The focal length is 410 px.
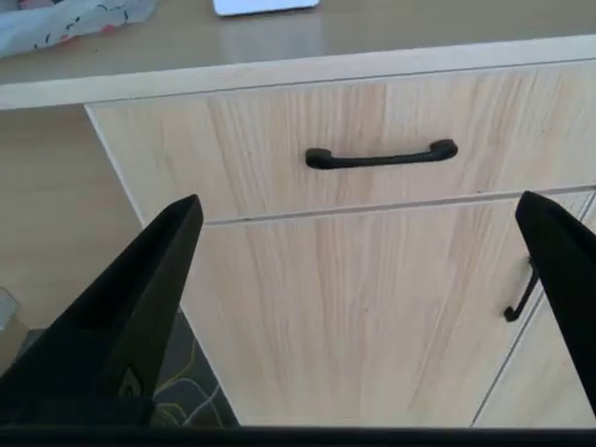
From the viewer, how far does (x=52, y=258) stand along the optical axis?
3.691 feet

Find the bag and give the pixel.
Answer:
(22, 29)

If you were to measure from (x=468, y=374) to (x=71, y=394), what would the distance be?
717mm

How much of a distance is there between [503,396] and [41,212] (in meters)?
1.110

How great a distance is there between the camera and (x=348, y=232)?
38.7 cm

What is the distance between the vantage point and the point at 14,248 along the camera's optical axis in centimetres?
109.2

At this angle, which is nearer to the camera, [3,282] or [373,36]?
[373,36]

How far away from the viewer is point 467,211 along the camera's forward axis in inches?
14.97

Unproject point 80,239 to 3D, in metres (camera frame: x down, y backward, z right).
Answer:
(0.040, -1.083, -0.554)

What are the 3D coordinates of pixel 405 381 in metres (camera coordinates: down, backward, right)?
(0.263, -0.656, 0.180)

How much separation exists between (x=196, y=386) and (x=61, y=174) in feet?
2.127

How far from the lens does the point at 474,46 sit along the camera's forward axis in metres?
0.270

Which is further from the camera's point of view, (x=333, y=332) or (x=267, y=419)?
(x=267, y=419)

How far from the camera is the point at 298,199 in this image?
352mm

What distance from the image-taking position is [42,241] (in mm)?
1082

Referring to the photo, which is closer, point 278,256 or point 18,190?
point 278,256

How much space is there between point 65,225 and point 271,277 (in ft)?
2.715

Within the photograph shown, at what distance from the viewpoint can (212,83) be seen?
0.277m
